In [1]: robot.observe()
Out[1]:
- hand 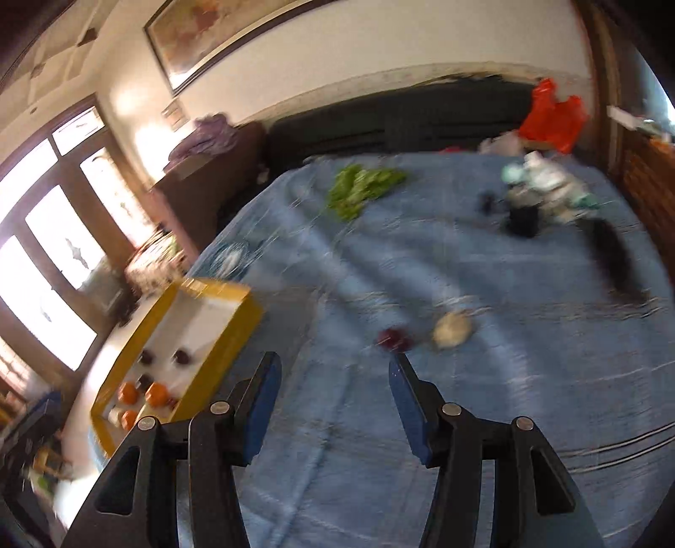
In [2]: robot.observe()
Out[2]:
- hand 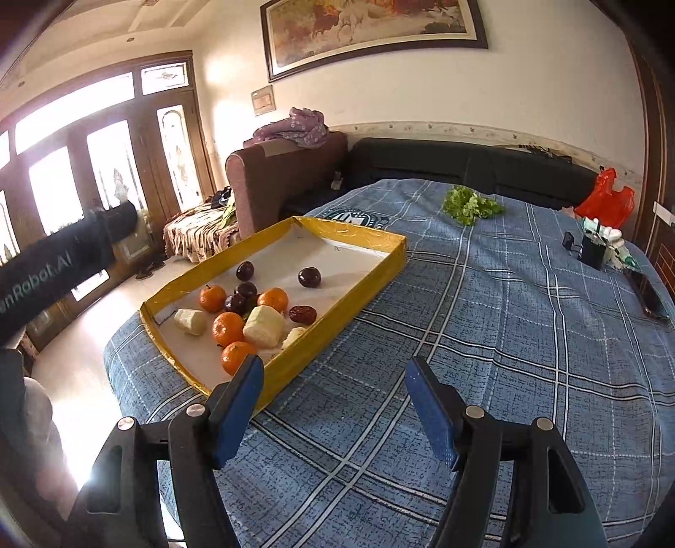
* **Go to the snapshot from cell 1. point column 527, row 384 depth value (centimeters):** 17.1
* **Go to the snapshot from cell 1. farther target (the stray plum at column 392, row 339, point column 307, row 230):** point column 307, row 230
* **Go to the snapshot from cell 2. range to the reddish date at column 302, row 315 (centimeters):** 27.7
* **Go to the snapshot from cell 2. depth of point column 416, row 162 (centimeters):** 144.7
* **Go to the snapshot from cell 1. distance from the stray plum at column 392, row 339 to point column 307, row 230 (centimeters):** 27.8
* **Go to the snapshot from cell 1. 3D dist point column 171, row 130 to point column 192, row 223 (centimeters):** 159.2
